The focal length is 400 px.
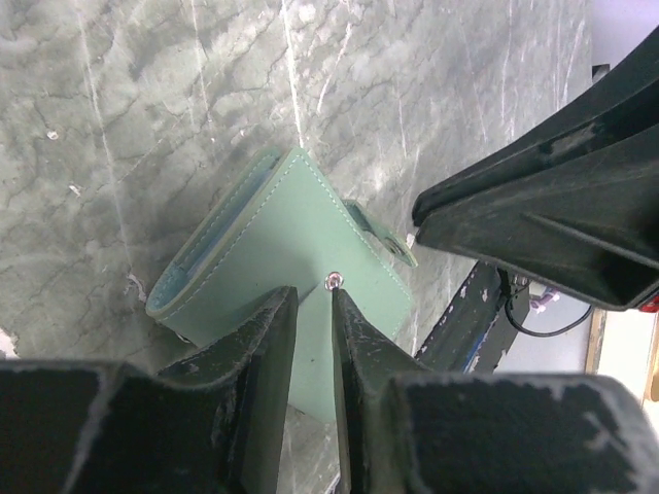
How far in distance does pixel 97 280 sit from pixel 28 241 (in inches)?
0.82

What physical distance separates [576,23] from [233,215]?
464mm

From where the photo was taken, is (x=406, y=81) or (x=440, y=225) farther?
(x=406, y=81)

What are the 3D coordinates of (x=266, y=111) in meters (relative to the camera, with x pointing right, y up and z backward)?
(-0.024, 0.054, -0.157)

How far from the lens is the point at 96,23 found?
0.11 metres

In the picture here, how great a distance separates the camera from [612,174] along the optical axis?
0.12 m

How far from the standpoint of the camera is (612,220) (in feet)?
0.44

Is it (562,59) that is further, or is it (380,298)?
(562,59)

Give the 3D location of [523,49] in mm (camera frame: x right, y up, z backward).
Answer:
(162, 166, -330)

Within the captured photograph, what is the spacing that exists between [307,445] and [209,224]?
0.415 ft

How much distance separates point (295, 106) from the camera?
166 mm

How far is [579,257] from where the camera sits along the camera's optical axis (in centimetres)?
14.8

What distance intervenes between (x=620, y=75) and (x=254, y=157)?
0.421ft

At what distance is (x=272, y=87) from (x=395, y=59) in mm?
86

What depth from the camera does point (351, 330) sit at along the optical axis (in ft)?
0.34

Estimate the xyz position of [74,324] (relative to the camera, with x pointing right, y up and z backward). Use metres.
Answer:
(-0.075, -0.022, -0.118)

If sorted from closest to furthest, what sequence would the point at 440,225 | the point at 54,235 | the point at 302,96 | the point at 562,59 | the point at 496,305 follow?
the point at 54,235, the point at 440,225, the point at 302,96, the point at 496,305, the point at 562,59

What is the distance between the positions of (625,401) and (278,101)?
154 millimetres

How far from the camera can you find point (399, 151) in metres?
0.22

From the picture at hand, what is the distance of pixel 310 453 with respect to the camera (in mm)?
203

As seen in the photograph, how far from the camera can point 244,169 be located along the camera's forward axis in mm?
150

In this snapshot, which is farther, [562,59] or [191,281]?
[562,59]

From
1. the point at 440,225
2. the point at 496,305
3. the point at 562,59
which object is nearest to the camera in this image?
the point at 440,225
